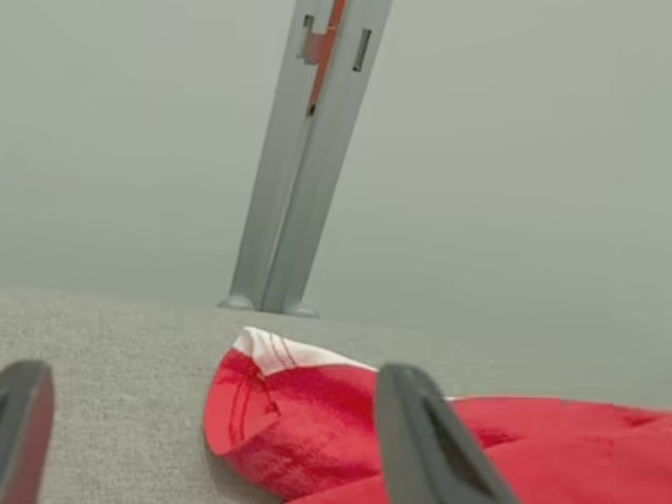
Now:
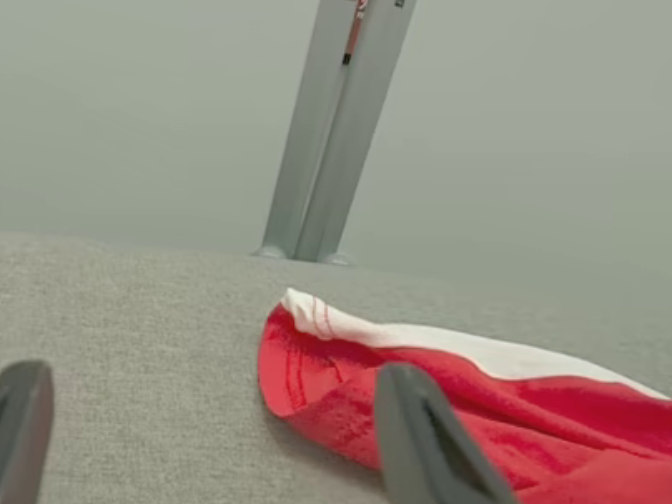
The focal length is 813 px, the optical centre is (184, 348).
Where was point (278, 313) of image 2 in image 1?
[231, 356]
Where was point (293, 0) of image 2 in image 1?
[256, 65]
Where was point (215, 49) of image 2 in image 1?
[182, 109]
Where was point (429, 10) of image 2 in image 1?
[385, 75]
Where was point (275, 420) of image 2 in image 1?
[219, 462]
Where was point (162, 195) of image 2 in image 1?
[132, 246]
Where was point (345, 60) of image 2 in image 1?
[306, 121]
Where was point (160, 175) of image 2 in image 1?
[130, 227]
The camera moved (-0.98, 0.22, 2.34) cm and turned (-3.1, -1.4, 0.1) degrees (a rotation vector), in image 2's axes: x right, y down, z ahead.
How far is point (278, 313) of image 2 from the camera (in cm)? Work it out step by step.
In image 1: (231, 356)
Lens distortion: small
With the camera's turn undone = (231, 356) rotated by (3.1, 1.4, -0.1) degrees = (251, 312)
Shift in x = 251 - 278 = -27 px
Pixels from centre = 251 - 184 = 67 px
Depth = (focal length × move right - pixels from centre × move ahead) / shift = (813 × (-0.98) - 67 × 2.34) / (-27) = (-796.74 - 156.78) / (-27) = -953.52 / (-27) = 35.3 cm
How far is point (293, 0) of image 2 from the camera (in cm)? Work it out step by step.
In image 1: (256, 65)
Lens distortion: small
With the camera's turn undone = (256, 65) rotated by (3.1, 1.4, -0.1) degrees = (277, 14)
Shift in x = 277 - 293 = -16 px
Pixels from centre = 277 - 184 = 93 px
Depth = (focal length × move right - pixels from centre × move ahead) / shift = (813 × (-0.98) - 93 × 2.34) / (-16) = (-796.74 - 217.62) / (-16) = -1014.36 / (-16) = 63.4 cm
